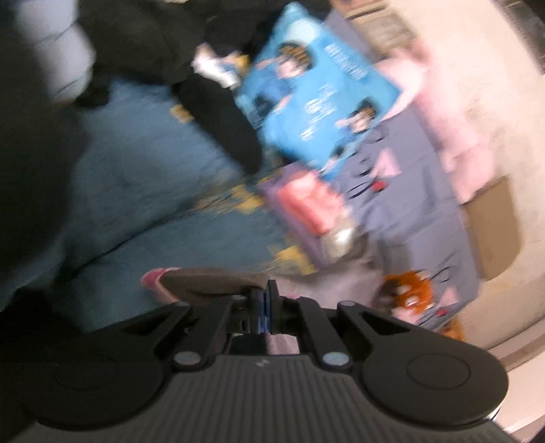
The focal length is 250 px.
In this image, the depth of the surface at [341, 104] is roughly 56.5 cm.
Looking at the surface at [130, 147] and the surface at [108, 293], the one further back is the surface at [130, 147].
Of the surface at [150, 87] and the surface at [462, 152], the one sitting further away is the surface at [462, 152].
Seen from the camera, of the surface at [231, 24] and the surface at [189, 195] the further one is the surface at [231, 24].
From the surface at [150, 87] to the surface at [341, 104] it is 45.2 cm.
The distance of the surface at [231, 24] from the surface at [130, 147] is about 40.8 cm.
